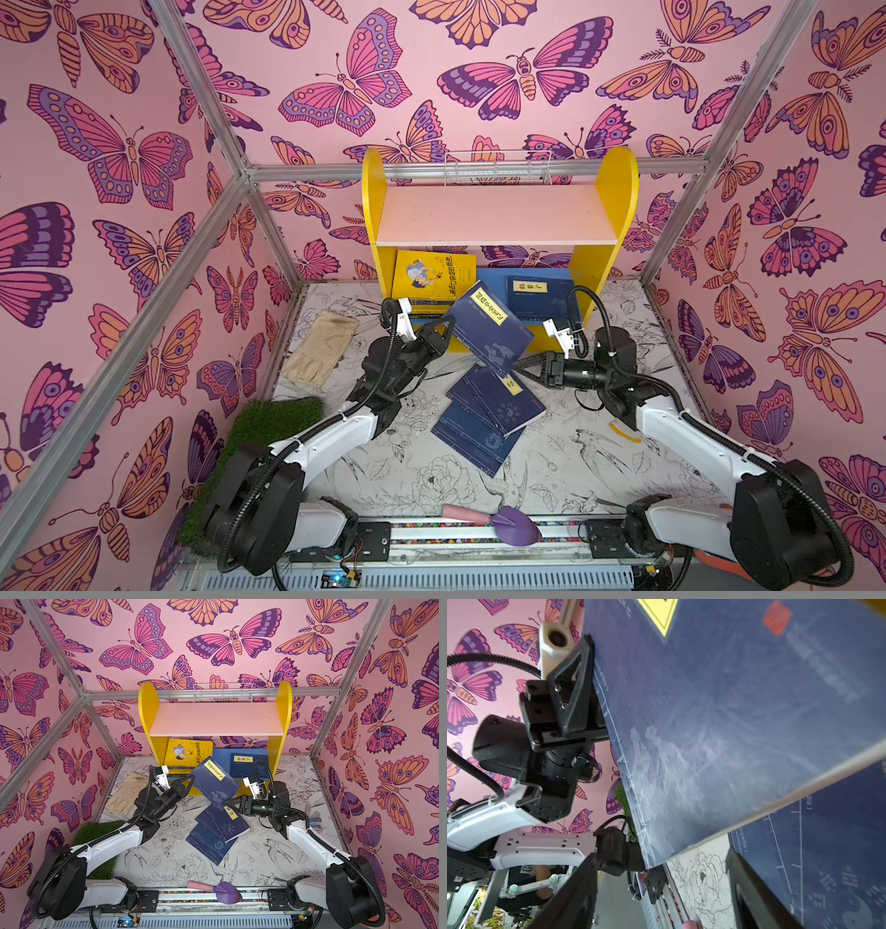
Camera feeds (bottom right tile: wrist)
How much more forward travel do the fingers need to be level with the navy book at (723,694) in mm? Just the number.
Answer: 8
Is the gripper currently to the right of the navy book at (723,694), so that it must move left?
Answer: No.
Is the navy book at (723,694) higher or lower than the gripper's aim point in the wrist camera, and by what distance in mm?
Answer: up: 71
